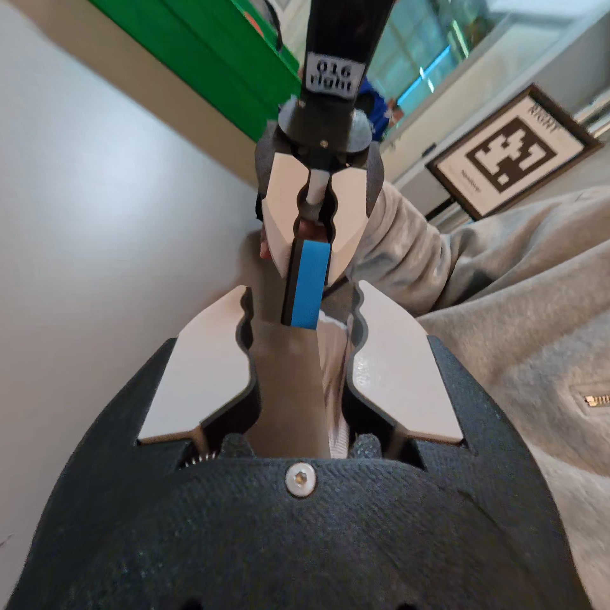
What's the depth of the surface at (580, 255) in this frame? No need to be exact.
approx. 24 cm

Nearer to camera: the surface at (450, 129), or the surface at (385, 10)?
the surface at (385, 10)

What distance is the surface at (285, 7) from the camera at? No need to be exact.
approx. 481 cm

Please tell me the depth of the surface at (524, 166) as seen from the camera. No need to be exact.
approx. 67 cm

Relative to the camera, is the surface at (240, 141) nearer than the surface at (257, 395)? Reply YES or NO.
NO

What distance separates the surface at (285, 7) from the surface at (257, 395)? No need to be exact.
approx. 736 cm

